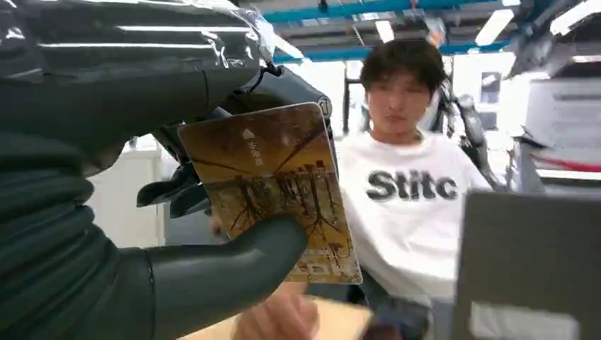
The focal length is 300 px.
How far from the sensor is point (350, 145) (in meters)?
0.811

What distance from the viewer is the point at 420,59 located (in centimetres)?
68.8

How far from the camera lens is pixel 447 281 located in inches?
26.06

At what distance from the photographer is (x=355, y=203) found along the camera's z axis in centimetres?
75.3
